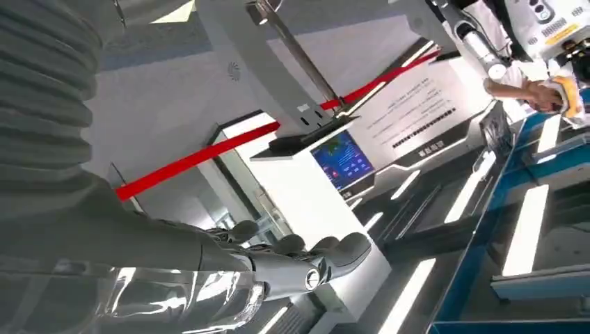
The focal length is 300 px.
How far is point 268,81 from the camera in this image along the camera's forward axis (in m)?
1.407

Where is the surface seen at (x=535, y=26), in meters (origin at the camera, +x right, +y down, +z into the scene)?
(1.124, -0.674, 1.398)

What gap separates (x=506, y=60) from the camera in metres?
1.631

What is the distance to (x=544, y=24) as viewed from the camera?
4.467 ft

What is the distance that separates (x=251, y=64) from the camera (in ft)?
4.577

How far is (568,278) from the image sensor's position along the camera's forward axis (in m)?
1.924

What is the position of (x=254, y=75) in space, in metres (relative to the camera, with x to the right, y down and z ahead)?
(-0.191, -0.434, 1.387)

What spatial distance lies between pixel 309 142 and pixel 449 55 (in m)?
2.256

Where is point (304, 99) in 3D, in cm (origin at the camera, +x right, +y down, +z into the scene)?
(4.1, -33.4, 144.0)

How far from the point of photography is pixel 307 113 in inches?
55.12

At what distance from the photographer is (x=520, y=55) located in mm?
1570

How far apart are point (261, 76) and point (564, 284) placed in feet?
7.604

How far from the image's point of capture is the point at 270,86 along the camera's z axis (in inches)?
55.11

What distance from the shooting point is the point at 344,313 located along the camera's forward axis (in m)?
3.434
